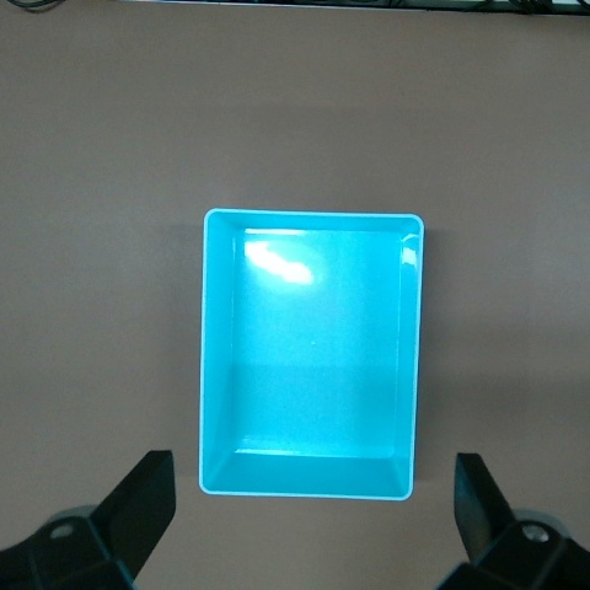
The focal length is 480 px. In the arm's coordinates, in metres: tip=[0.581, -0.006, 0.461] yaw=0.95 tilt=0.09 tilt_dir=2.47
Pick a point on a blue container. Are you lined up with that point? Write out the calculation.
Blue container: pixel (219, 357)
Where the gripper would land: (336, 346)
Gap right in the picture ~ -0.141 m
Gap up in the picture ~ -0.005 m
Picture right, in the arm's axes = (cos(yaw), sin(yaw)) = (cos(0.95), sin(0.95)) = (0.582, 0.813)
Picture up, in the arm's axes = (-sin(yaw), cos(yaw)) = (-0.813, 0.582)
Move = gap right * picture right + gap up * picture up = -0.141 * (0.582, 0.813) + (-0.005) * (-0.813, 0.582) = (-0.078, -0.118) m
Goal = tip + move = (0.581, -0.006) + (-0.078, -0.118) = (0.503, -0.124) m
Length of the move = sqrt((-0.078)**2 + (-0.118)**2) = 0.141 m
Lined up (within 0.02 m)? 0.141 >= 0.02, so no
